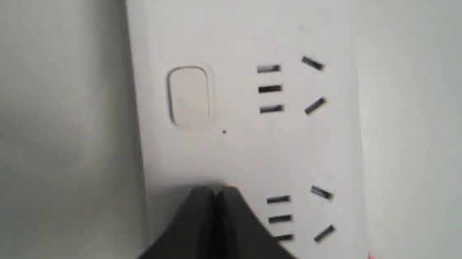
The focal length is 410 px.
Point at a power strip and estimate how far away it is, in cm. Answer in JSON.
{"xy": [242, 34], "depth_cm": 12.2}
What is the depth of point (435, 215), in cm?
17.1
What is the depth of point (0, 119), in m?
0.14
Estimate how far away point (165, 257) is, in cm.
7.7
